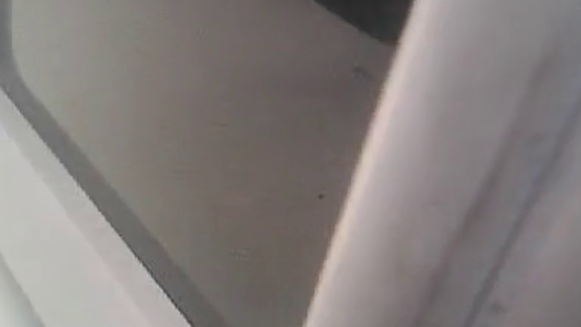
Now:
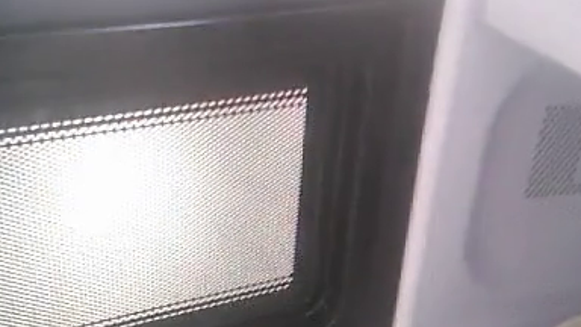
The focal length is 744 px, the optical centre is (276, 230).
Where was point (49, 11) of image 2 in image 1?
out of view
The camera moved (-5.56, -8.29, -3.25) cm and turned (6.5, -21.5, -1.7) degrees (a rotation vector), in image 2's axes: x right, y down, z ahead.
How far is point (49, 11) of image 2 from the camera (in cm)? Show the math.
In image 1: out of view, so can't triangulate
Depth ≈ 28.4 cm
